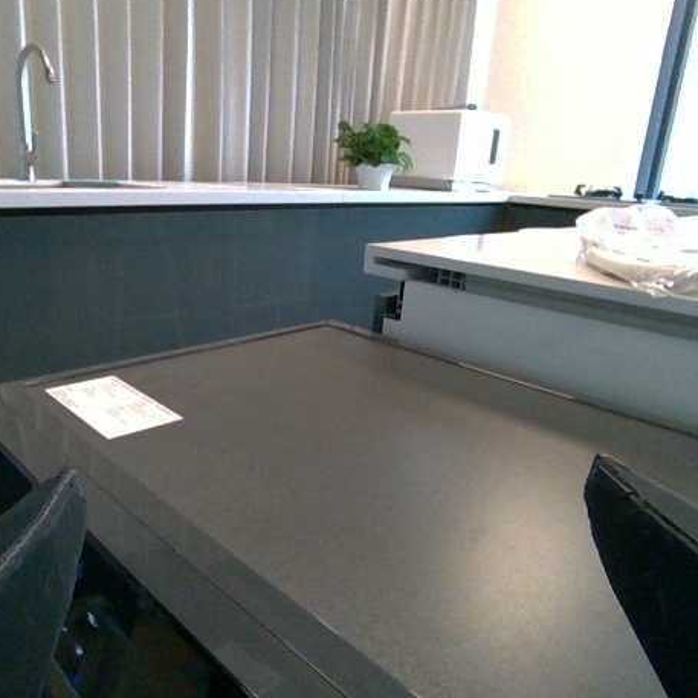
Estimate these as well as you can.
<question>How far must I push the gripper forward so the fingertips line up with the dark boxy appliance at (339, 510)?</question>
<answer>21.8 cm more.</answer>
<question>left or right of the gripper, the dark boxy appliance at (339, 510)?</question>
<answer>I'd say right.</answer>
